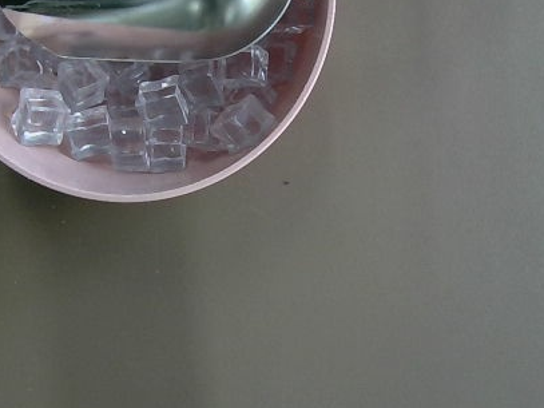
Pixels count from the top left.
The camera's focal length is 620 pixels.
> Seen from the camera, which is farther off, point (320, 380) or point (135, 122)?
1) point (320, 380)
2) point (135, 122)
1
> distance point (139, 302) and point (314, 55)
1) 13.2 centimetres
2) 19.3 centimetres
2
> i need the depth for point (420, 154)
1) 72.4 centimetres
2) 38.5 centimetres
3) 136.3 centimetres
2
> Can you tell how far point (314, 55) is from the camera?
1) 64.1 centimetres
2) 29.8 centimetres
2
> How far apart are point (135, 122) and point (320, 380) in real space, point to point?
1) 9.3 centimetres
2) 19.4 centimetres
2
